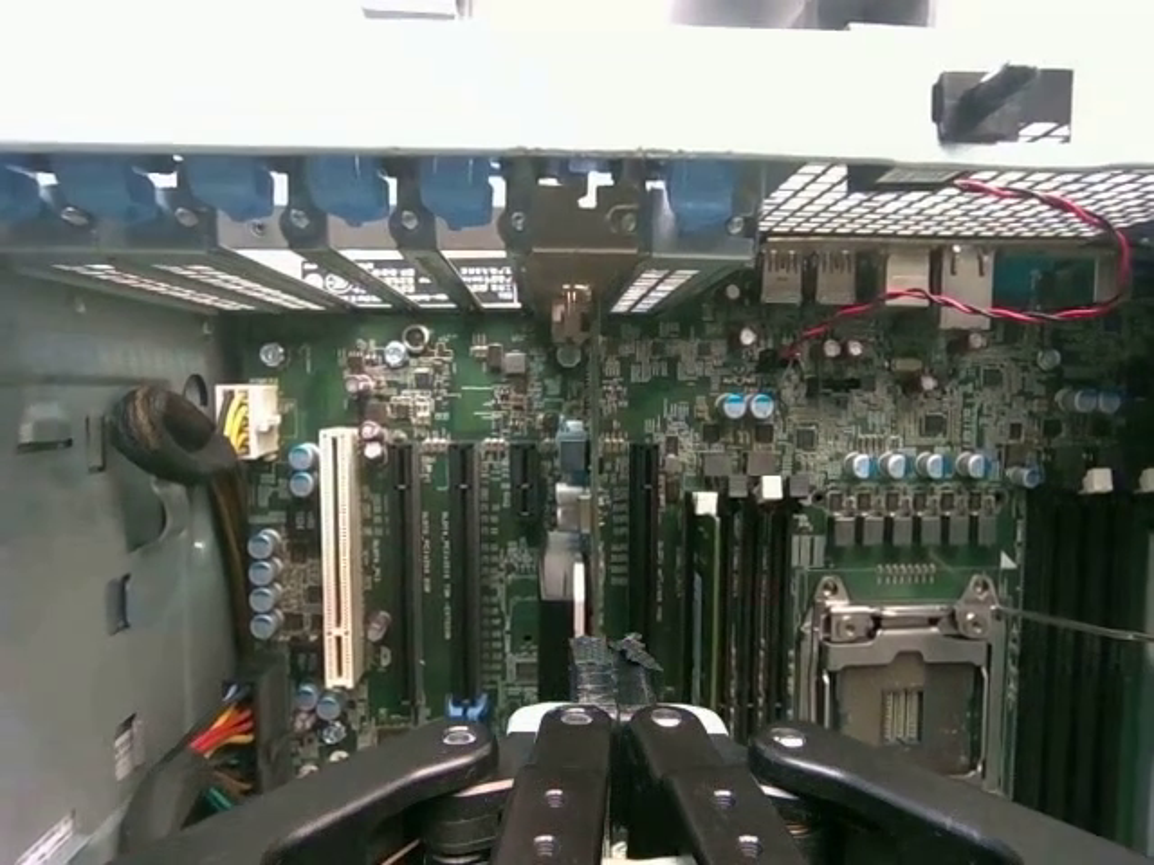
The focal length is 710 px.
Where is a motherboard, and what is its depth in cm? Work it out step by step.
Location: (760, 503)
Edges: (250, 510), (1024, 528)
Apparent size = sqrt((1024 - 250)^2 + (528 - 510)^2) = 774 px
Real size: about 27.2 cm
Distance = focal length * real size / apparent size = 710 * 27.2 / 774 = 25.0 cm
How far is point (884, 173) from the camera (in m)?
0.109
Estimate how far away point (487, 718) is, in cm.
25.0
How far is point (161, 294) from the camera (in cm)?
18.6
